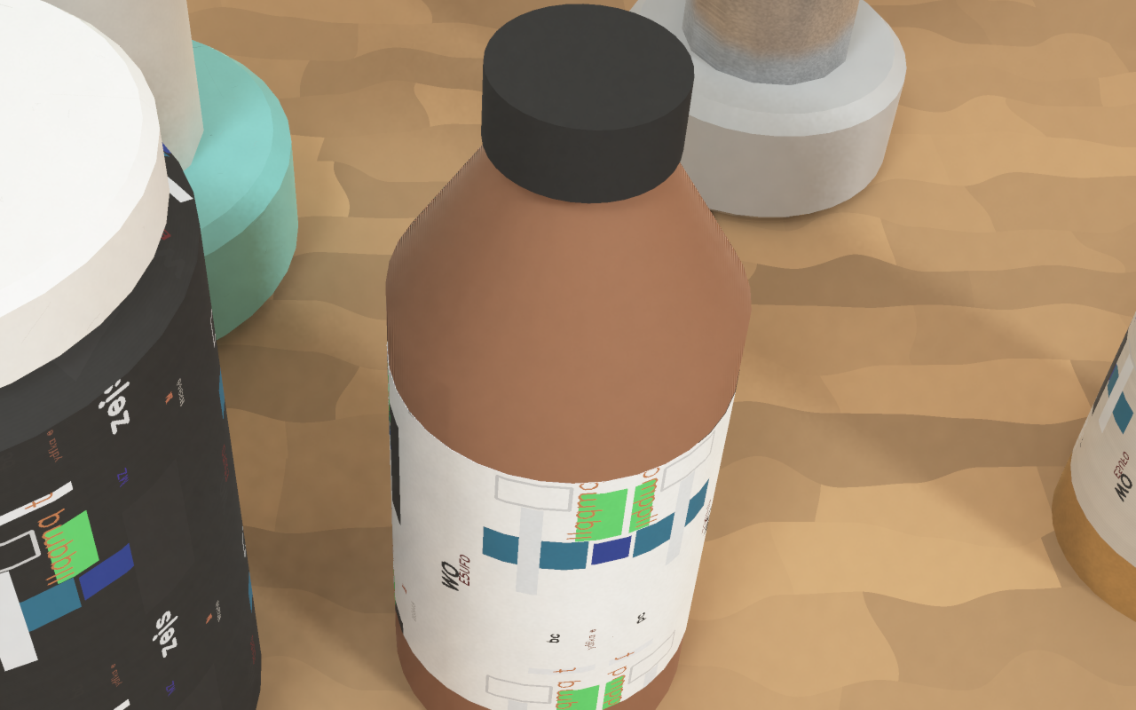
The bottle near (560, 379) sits 23.1cm from the camera.
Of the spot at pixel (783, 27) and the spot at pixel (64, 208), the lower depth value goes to the spot at pixel (64, 208).
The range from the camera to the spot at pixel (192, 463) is 23.4cm.
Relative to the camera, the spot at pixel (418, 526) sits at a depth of 26.9cm.
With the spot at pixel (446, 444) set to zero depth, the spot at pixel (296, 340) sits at 13.1cm.
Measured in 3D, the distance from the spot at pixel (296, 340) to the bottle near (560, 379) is 16.0cm.
